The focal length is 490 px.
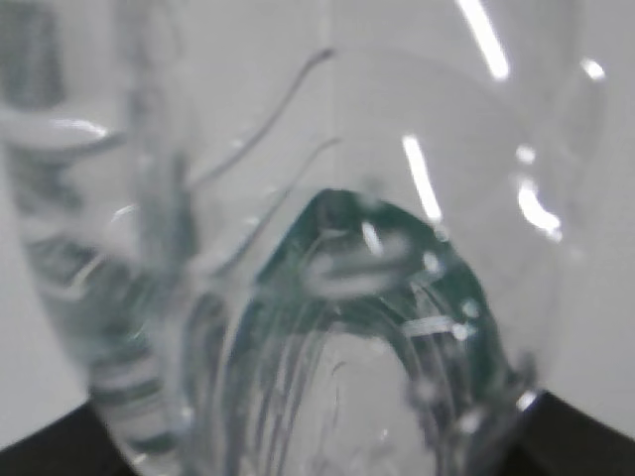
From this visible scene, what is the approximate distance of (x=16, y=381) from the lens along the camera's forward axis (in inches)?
12.20

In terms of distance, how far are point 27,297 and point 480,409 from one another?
318 millimetres

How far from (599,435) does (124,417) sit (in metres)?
0.068

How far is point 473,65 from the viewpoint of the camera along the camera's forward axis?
1.036 feet

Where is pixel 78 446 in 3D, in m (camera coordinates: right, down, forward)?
(-0.032, 0.030, 0.066)

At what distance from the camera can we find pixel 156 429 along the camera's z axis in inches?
2.98

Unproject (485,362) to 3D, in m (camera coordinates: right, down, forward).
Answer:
(0.032, 0.028, 0.095)

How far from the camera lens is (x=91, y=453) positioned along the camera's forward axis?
0.064 meters

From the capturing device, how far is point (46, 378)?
13.38 inches

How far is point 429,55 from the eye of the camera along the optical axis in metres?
0.315

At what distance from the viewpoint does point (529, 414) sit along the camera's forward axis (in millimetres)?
73

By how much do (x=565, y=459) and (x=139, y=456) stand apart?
2.19 inches

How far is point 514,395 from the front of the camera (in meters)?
0.082

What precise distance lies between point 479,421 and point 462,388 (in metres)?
0.011

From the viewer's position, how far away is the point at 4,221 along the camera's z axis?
0.955ft

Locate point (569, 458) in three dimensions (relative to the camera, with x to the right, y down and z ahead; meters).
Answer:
(0.031, 0.029, 0.060)
